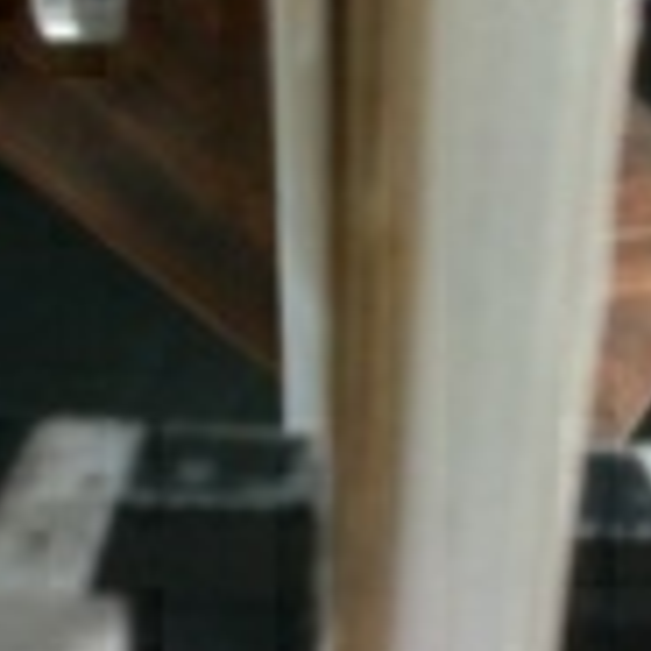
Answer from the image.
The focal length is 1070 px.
Let me know the depth of pixel [222, 251]. (in centimetres) -> Maybe 35.6 cm.
Pixel [237, 187] is how far from the camera (centimetres)? -> I'd estimate 35.8 cm.
Pixel [60, 159] — depth (centimetres)? -> 36.0 cm or so.
how far away is pixel [208, 265] from the camera in this shot
(in centimetres) -> Looks like 35.6 cm.
